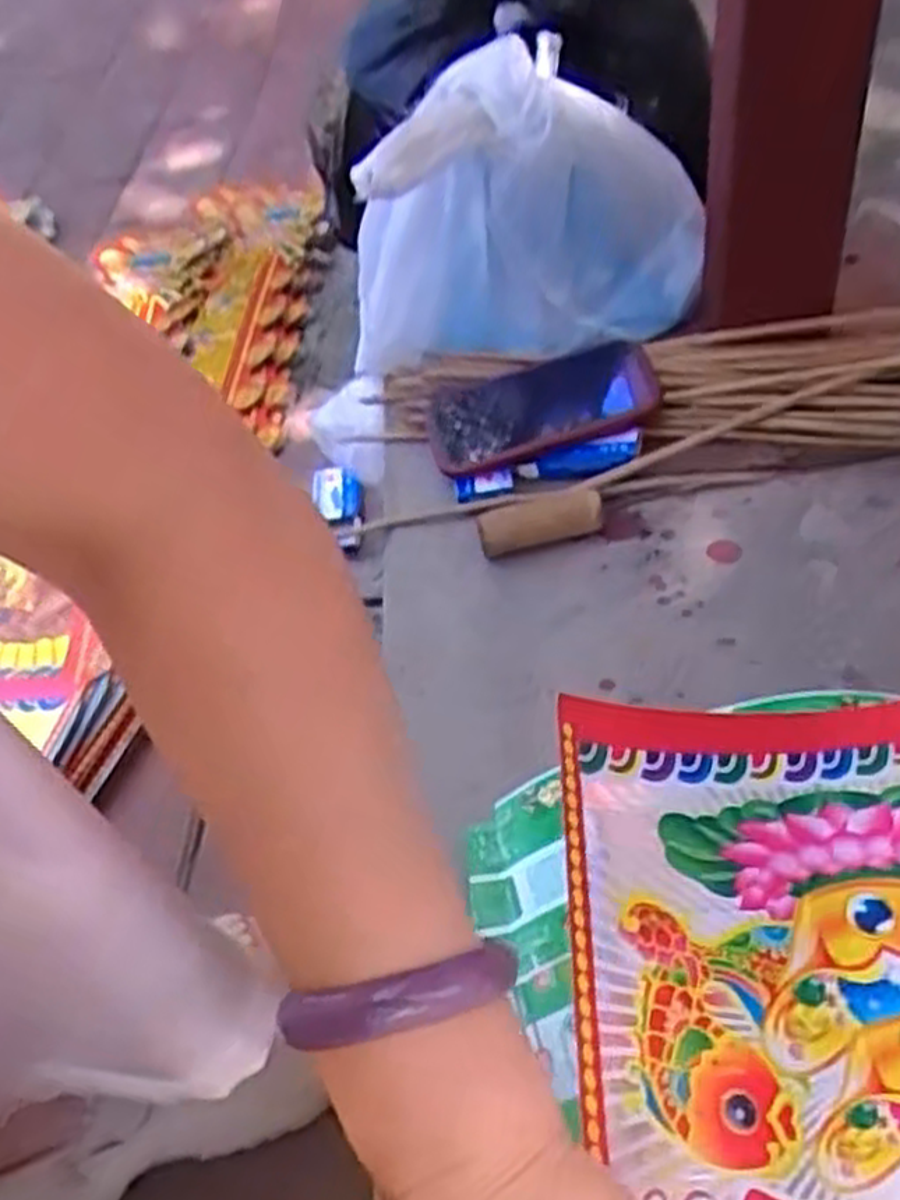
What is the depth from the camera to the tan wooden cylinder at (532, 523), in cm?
68.7
